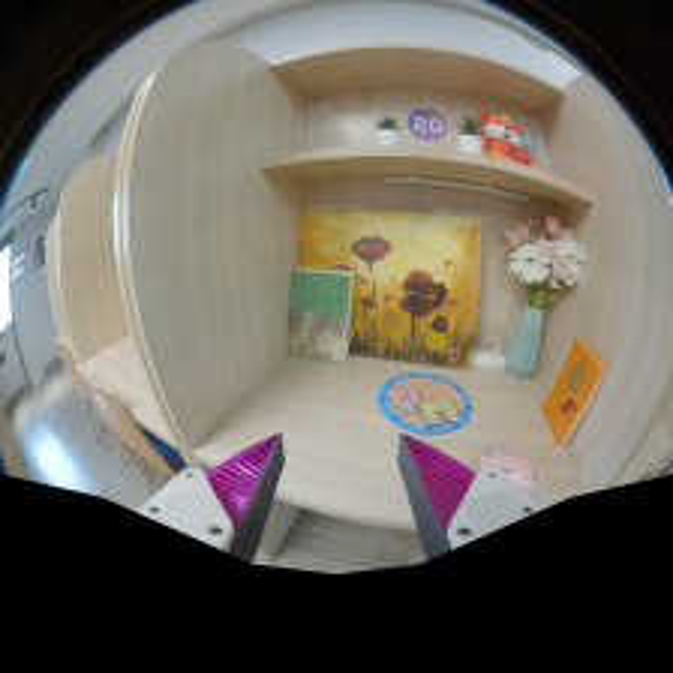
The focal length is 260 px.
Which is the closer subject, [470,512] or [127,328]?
[470,512]

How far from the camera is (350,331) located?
2.397 ft

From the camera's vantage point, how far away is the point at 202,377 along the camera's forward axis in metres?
0.437

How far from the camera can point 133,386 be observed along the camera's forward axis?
58.4cm

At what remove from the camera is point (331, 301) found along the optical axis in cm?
68.5

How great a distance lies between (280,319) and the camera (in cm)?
70.0

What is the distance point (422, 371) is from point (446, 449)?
27.2cm

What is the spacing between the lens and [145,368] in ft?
1.092

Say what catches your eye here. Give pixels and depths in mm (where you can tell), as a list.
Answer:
- round colourful mat (428,404): 532 mm
- orange card (572,392)
- plush toy (503,136)
- small round clock (428,127): 519 mm

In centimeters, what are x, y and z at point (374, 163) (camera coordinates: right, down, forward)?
(7.9, -36.6, 46.9)

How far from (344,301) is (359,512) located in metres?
0.496

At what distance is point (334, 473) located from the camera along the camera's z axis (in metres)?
0.383

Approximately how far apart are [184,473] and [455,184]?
0.733 metres

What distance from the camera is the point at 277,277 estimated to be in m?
0.653

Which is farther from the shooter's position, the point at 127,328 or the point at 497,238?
the point at 127,328

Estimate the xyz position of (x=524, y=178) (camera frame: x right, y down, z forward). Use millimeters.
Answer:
(371, -311, 341)

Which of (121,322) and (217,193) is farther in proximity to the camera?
(121,322)

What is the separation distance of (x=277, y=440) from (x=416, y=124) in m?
0.794
